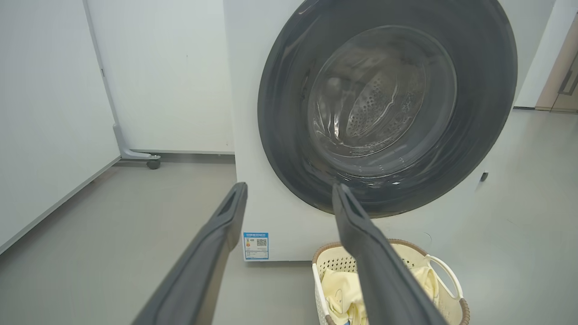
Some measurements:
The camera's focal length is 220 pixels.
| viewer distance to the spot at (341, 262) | 56.1 centimetres |
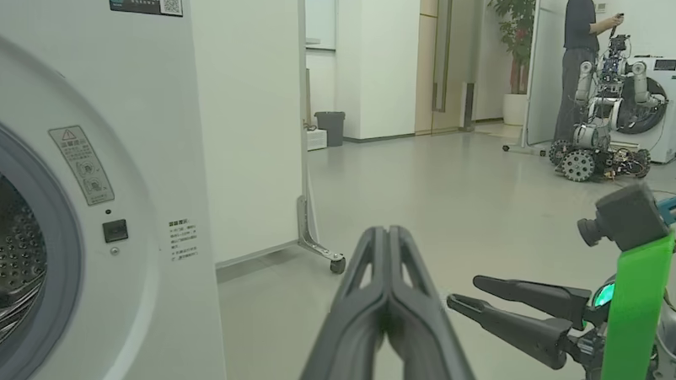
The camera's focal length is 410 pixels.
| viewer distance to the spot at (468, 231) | 173.4 centimetres |
